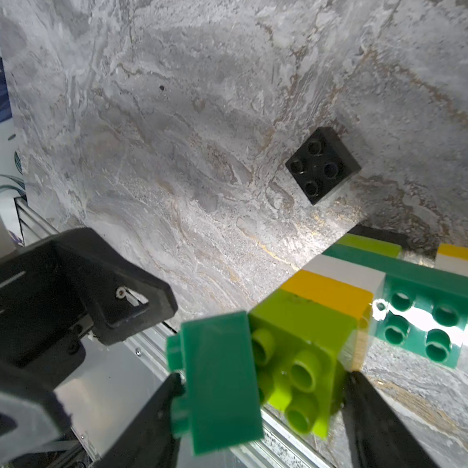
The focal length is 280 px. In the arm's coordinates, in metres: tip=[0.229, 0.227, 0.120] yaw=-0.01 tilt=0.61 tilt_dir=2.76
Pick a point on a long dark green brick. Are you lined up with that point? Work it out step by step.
Long dark green brick: pixel (217, 383)
Where the gripper would land if lowered straight down: (269, 388)
Offset right in the picture ≈ -0.004 m
Offset up in the picture ≈ 0.016 m
Picture right, in the arm's axes = (cos(yaw), sin(yaw)) = (cos(-0.01), sin(-0.01)) = (1.000, -0.010)
Picture up, in the arm's axes = (-sin(yaw), cos(yaw)) = (0.010, 1.000)
Move = offset right * picture right + offset up * picture up = -0.004 * (1.000, -0.010) + 0.016 * (0.010, 1.000) = (-0.004, 0.016) m
Goal = tip + move = (0.229, 0.227) + (-0.004, 0.016) = (0.225, 0.243) m
Distance to move = sqrt((-0.004)^2 + 0.016^2) = 0.016 m
Lined up (within 0.02 m)? 0.016 < 0.02, so yes
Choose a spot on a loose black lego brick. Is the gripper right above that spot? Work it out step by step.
Loose black lego brick: pixel (321, 164)
Where the gripper would land if lowered straight down: (269, 388)
Offset right in the picture ≈ -0.026 m, after correcting for the viewing angle (in raw pixels, the point is right of the landing spot)
Offset up in the picture ≈ 0.065 m
Picture right, in the arm's axes = (cos(yaw), sin(yaw)) = (cos(-0.01), sin(-0.01)) = (1.000, -0.010)
Picture up, in the arm's axes = (-sin(yaw), cos(yaw)) = (0.010, 1.000)
Move = offset right * picture right + offset up * picture up = -0.026 * (1.000, -0.010) + 0.065 * (0.010, 1.000) = (-0.025, 0.065) m
Goal = tip + move = (0.229, 0.227) + (-0.025, 0.065) = (0.204, 0.292) m
Distance to move = sqrt((-0.025)^2 + 0.065^2) = 0.070 m
Lined up (within 0.02 m)? 0.070 >= 0.02, so no
